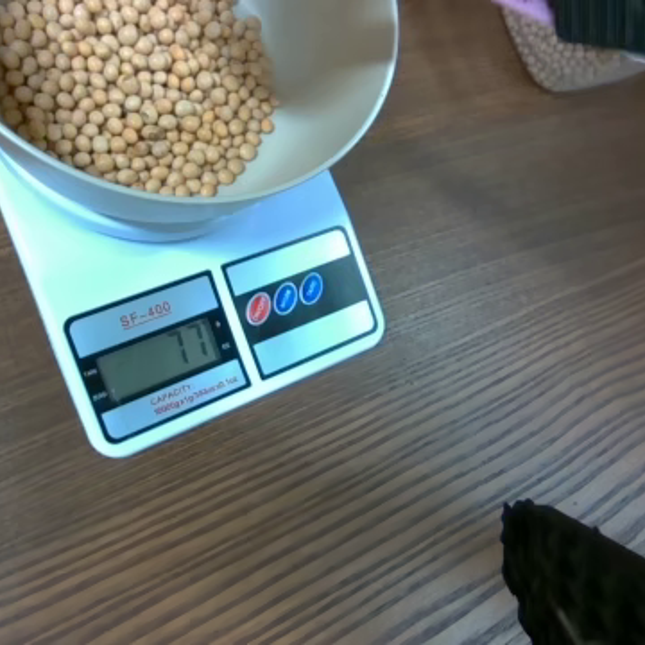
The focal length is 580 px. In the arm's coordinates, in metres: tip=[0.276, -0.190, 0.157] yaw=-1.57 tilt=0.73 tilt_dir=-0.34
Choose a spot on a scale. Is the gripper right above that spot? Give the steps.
Scale: pixel (197, 314)
Going straight down, the gripper lands at: (137, 482)
Error right in the image ≈ 0.021 m
Error up in the image ≈ 0.073 m
Image right, in the arm's axes = (cos(yaw), sin(yaw)) = (cos(-1.57), sin(-1.57)) = (0.001, -1.000)
Image up, in the arm's axes = (-sin(yaw), cos(yaw)) = (1.000, 0.001)
Move = error right × image right + error up × image up = 0.021 × (0.001, -1.000) + 0.073 × (1.000, 0.001) = (0.073, -0.021) m
Goal = tip + move = (0.276, -0.190) + (0.073, -0.021) = (0.349, -0.211) m
Length of the move = √(0.073² + (-0.021)²) = 0.076 m
Lined up (within 0.02 m)? 0.076 ≥ 0.02, so no
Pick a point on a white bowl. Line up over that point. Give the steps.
White bowl: pixel (328, 36)
Going straight down, the gripper lands at: (137, 482)
Error right in the image ≈ 0.062 m
Error up in the image ≈ 0.184 m
Image right, in the arm's axes = (cos(yaw), sin(yaw)) = (cos(-1.57), sin(-1.57)) = (0.001, -1.000)
Image up, in the arm's axes = (-sin(yaw), cos(yaw)) = (1.000, 0.001)
Move = error right × image right + error up × image up = 0.062 × (0.001, -1.000) + 0.184 × (1.000, 0.001) = (0.184, -0.062) m
Goal = tip + move = (0.276, -0.190) + (0.184, -0.062) = (0.460, -0.252) m
Length of the move = √(0.184² + (-0.062)²) = 0.194 m
Lined up to begin with (within 0.02 m)? 0.194 ≥ 0.02, so no
